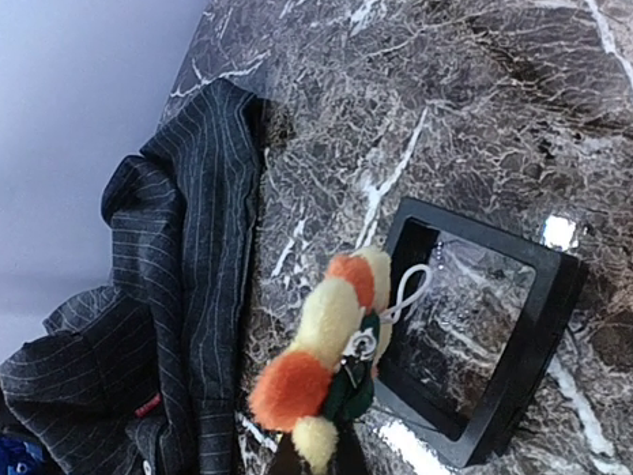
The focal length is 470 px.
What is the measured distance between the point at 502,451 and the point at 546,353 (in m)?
0.036

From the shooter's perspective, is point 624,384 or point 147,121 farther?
point 147,121

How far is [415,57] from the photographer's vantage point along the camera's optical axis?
204mm

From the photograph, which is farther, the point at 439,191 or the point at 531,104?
the point at 439,191

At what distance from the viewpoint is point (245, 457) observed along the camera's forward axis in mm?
249

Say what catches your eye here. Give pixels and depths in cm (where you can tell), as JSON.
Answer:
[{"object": "box", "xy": [535, 325], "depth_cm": 11.5}, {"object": "brooch", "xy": [361, 345]}]

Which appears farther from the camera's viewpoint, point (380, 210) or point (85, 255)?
point (85, 255)

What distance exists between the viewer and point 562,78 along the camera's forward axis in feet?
0.458

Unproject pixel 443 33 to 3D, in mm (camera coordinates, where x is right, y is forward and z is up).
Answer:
(58, 192, 92)

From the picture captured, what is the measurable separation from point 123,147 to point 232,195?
376 mm

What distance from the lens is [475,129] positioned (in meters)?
0.169

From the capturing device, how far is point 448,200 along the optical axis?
17.4 cm

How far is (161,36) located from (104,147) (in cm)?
17.6

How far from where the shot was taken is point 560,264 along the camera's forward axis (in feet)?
0.374

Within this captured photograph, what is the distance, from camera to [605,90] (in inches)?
4.93

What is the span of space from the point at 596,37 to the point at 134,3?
597mm

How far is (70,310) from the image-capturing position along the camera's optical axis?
0.349 m

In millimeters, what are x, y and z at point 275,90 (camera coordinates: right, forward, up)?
(-29, 318, 104)
